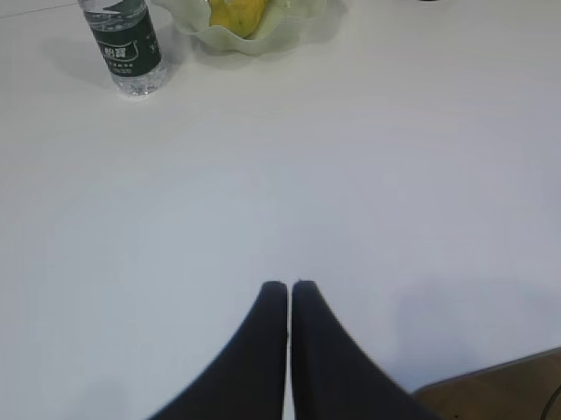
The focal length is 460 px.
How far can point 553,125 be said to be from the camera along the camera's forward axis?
1.433ft

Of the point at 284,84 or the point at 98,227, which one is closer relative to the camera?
the point at 98,227

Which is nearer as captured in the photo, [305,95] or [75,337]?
[75,337]

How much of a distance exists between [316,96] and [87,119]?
0.244 metres

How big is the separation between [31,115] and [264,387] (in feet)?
1.682

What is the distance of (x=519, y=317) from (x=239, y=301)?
20.6 cm

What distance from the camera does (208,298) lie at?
0.360m

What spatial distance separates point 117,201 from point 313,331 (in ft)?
1.194

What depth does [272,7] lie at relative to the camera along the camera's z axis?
579mm

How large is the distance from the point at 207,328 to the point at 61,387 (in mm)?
108

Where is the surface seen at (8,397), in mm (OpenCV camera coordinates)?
(-191, 132, 329)

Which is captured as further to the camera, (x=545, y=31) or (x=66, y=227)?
(x=545, y=31)

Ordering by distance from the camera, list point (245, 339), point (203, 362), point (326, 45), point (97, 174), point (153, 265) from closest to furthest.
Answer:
point (245, 339)
point (203, 362)
point (153, 265)
point (97, 174)
point (326, 45)

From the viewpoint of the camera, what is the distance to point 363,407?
0.221 ft

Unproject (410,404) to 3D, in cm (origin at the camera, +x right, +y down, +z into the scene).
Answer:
(1.9, 2.9, 6.9)

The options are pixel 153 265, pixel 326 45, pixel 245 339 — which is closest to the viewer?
pixel 245 339

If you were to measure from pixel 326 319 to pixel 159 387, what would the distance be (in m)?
0.268

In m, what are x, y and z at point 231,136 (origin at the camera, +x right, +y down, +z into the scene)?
(-0.049, -0.074, 0.456)

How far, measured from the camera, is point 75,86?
51.5cm

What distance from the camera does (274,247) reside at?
0.381 m

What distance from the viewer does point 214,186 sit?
42.2cm

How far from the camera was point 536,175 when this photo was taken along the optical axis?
1.327 ft

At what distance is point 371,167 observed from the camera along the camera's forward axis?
42.2 centimetres
